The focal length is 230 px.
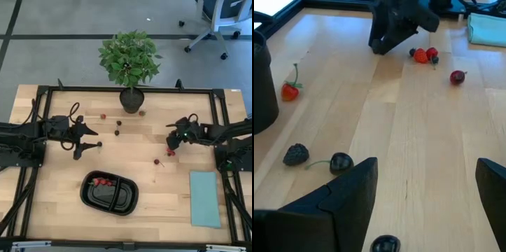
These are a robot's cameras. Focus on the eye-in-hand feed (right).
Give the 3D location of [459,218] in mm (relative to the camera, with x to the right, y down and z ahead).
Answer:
(77, 90, 211)

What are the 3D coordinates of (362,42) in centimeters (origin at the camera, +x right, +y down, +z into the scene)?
(-3.5, -17.2, 47.6)

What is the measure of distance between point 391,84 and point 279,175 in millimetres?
208

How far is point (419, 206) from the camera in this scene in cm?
22.2

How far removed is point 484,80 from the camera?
36.9 centimetres

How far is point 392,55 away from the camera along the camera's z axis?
1.431ft

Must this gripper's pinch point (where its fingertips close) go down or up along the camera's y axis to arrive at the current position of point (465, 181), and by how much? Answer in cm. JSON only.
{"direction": "down", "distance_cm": 4.1}

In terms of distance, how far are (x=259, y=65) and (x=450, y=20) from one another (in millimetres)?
469

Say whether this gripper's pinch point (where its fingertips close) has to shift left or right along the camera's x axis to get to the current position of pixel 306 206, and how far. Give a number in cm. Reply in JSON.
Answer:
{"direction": "left", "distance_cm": 4.4}

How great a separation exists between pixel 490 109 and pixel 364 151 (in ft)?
0.635

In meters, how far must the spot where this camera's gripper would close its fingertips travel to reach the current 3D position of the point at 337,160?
0.154

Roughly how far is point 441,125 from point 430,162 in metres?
0.065

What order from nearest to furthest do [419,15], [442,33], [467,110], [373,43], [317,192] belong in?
[317,192] < [467,110] < [419,15] < [373,43] < [442,33]

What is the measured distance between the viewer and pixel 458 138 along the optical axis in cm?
28.2

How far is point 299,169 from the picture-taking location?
10.33 inches

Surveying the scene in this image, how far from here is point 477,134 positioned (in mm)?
286

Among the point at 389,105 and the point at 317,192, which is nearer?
the point at 317,192

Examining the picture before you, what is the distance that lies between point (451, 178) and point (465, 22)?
1.506ft

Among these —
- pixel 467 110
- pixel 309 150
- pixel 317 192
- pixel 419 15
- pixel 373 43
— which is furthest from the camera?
pixel 373 43

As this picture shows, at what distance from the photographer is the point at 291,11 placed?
1.866ft

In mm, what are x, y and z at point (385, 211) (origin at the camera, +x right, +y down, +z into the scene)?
(6, 84, 222)

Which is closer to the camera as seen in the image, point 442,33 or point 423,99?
point 423,99

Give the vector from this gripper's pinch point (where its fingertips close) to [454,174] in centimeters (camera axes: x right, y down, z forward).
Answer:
(6.0, 3.4, 13.9)

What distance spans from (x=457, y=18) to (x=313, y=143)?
1.609 ft

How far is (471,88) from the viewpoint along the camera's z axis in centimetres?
35.6

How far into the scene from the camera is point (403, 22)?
1.258 ft

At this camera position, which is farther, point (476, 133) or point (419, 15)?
point (419, 15)
